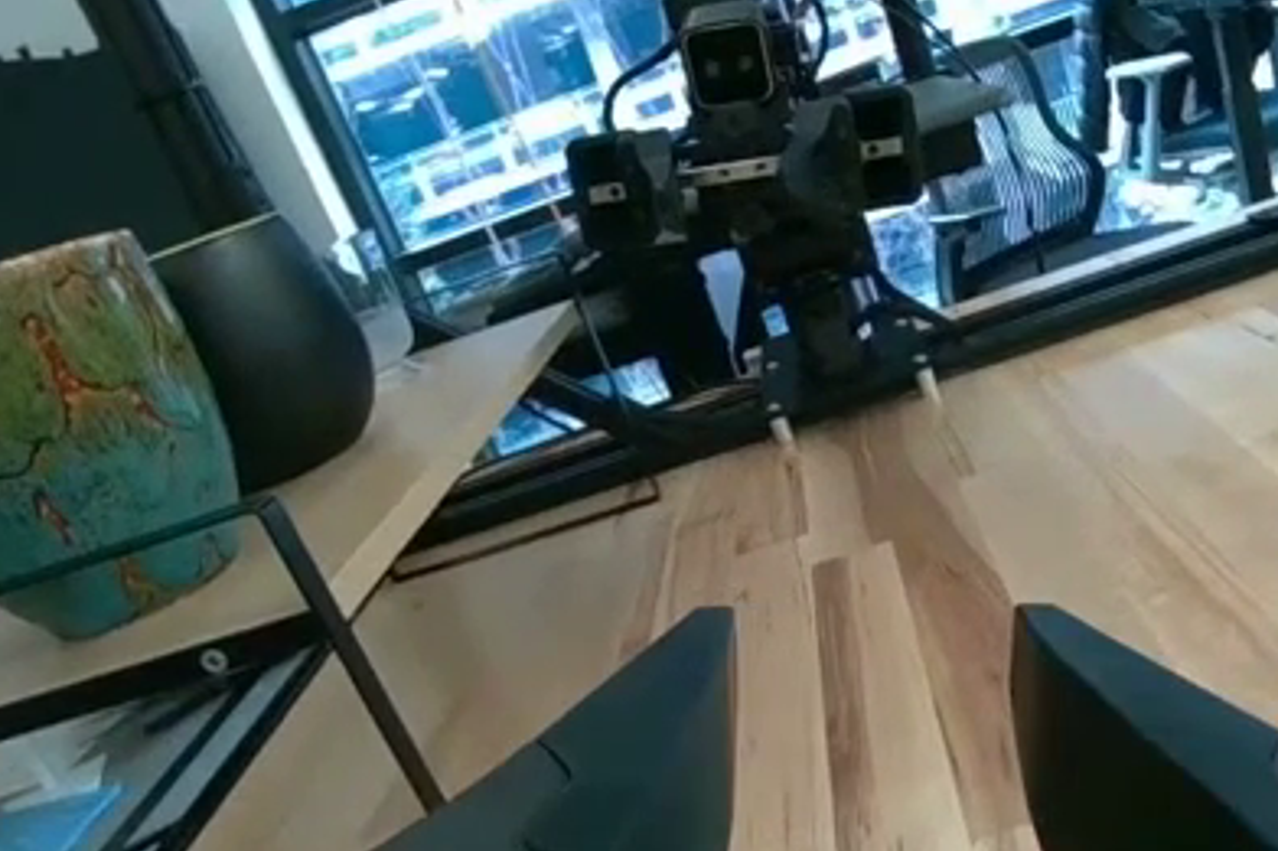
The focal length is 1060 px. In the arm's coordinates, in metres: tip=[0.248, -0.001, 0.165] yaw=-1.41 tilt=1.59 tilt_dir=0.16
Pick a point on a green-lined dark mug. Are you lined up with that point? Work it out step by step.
Green-lined dark mug: at (8, 402)
Going straight down, the gripper lands: below the image
Gap right in the image: about -0.234 m
Gap up in the image: about 0.195 m
Image right, in the arm's axes = (cos(yaw), sin(yaw)) = (cos(-1.41), sin(-1.41)) = (0.160, -0.987)
Image up, in the arm's axes = (-sin(yaw), cos(yaw)) = (0.987, 0.160)
Move = gap right * image right + gap up * image up = -0.234 * (0.160, -0.987) + 0.195 * (0.987, 0.160) = (0.155, 0.262) m
Goal = tip + move = (0.248, -0.001) + (0.155, 0.262) = (0.403, 0.261) m
Distance to move = sqrt(0.155^2 + 0.262^2) = 0.304 m
Lined up (within 0.02 m)? 0.304 >= 0.02, so no
